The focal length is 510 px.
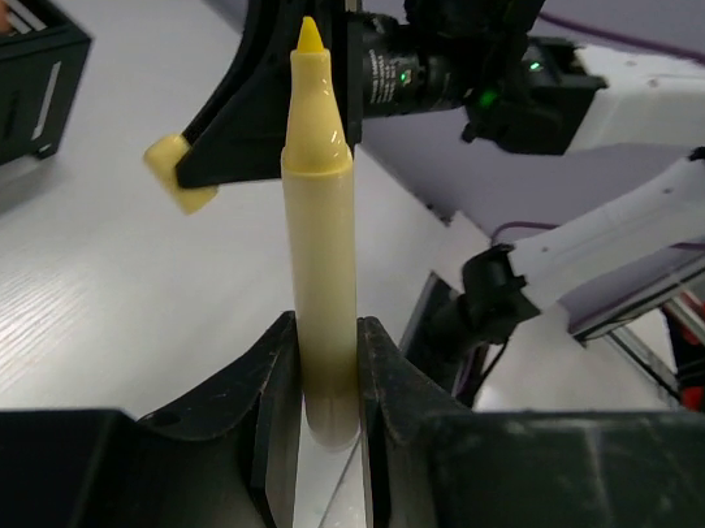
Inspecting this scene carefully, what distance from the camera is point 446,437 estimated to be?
0.111 ft

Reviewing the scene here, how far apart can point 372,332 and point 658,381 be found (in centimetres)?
105.8

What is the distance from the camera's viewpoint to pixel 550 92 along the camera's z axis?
1.083ft

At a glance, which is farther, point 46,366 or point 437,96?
point 46,366

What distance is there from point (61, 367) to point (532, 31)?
2.153 feet

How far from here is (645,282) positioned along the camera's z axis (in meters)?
0.797

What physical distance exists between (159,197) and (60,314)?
162 millimetres

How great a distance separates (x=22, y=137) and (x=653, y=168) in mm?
762

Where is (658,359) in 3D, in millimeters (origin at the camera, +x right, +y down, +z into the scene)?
(627, 195, 1032)

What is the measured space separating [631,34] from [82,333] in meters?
0.682

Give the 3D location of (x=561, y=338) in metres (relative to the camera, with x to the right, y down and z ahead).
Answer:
(0.344, 0.123, 0.834)

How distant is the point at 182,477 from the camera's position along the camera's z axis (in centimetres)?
4.2

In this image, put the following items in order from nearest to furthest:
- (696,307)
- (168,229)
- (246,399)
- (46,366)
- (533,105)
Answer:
(246,399) < (533,105) < (46,366) < (168,229) < (696,307)

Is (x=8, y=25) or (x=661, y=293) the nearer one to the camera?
(x=8, y=25)

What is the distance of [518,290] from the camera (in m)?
0.520

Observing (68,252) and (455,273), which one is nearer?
(68,252)

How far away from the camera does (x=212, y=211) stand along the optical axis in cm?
53.3

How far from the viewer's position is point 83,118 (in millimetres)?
499

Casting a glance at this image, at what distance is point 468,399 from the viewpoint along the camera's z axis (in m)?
0.610

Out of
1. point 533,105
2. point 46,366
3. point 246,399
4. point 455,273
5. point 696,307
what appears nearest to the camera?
point 246,399

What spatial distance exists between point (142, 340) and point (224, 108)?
0.222 metres

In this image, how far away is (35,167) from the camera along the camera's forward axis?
43.7cm

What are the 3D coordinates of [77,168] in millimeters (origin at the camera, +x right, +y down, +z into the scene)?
(-251, -87, 462)
